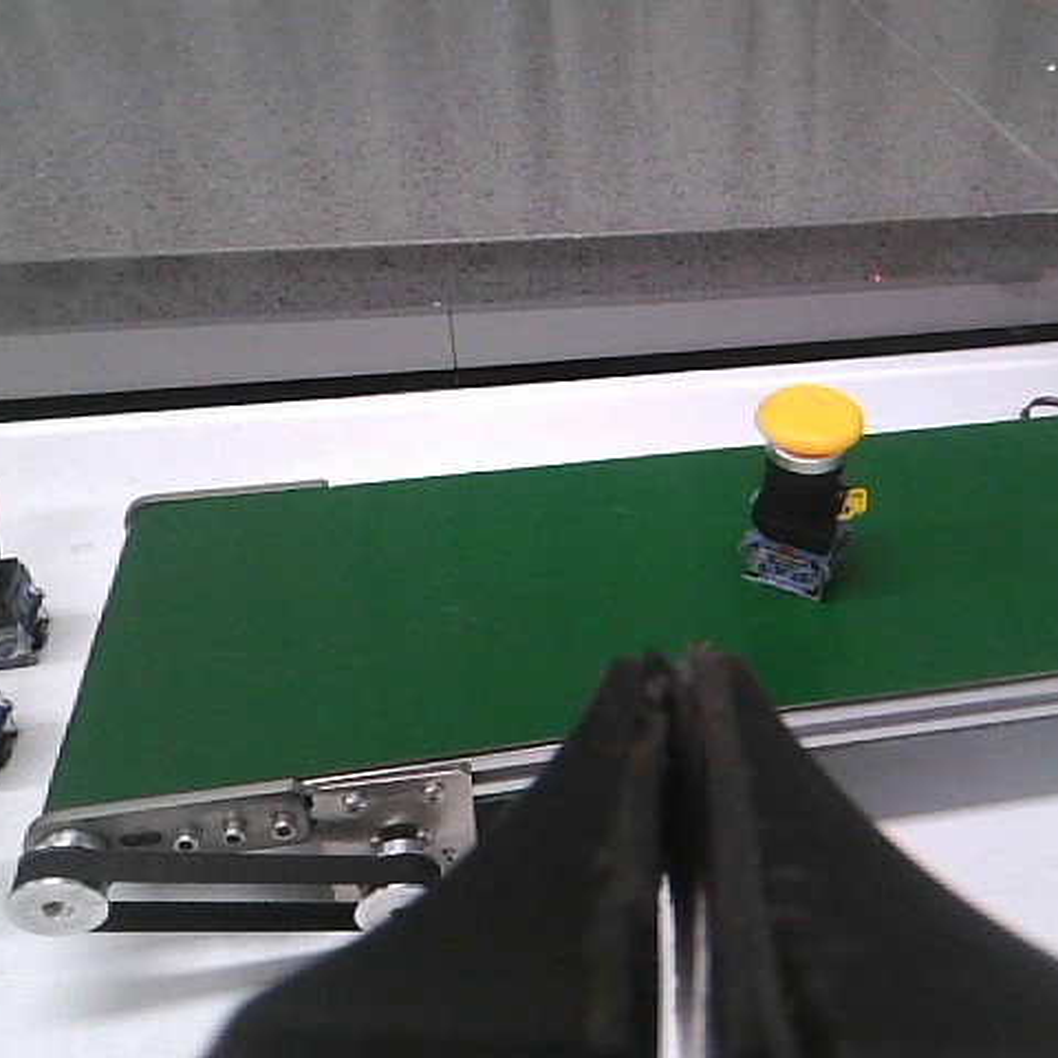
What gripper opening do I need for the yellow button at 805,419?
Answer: ~3.7 cm
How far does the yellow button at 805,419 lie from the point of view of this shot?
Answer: ~37.7 cm
